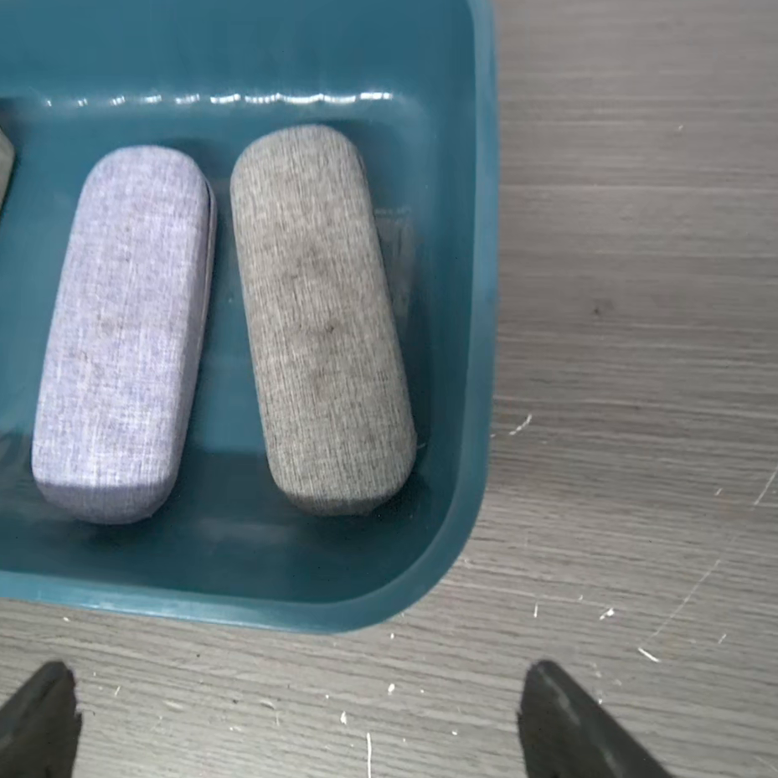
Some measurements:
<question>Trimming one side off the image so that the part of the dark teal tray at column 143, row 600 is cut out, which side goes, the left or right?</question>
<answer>Left</answer>
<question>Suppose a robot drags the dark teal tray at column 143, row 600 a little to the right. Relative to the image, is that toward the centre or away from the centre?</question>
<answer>Toward the centre</answer>
